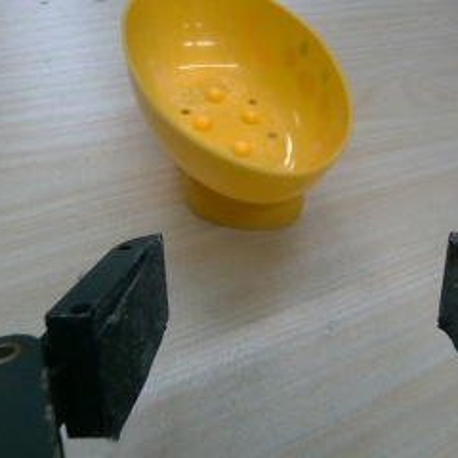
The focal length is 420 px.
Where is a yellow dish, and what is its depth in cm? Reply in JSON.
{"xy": [241, 84], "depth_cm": 19.1}
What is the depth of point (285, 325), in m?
0.153
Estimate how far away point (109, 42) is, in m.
0.240
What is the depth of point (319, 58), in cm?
16.9
